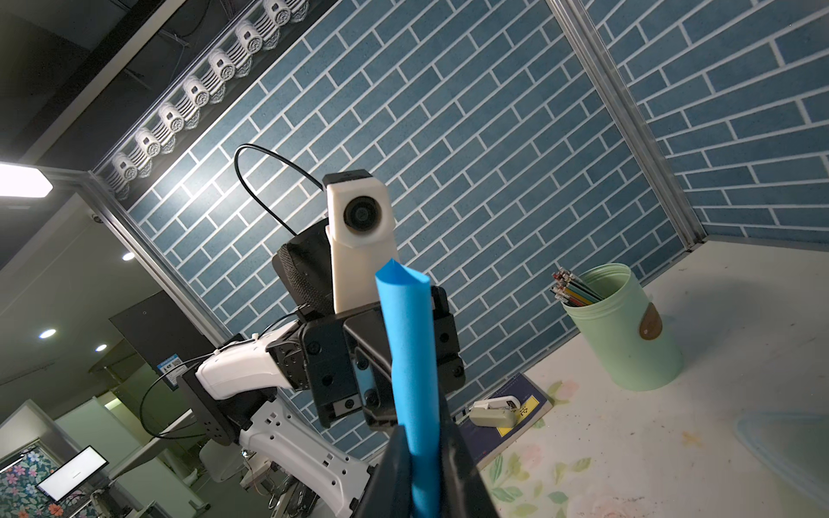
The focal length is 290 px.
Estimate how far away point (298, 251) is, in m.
0.242
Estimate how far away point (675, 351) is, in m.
0.426
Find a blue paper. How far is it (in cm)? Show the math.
Position in the image: (424, 412)
Edge pixels: (393, 391), (437, 384)
Size in the image = sqrt((437 - 393)**2 + (391 - 384)**2) = 45 px
True size ~ 1.2 cm
Distance = focal length * true size / size in the image = 290 * 1.2 / 45 = 7.7 cm
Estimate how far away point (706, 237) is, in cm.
64.6
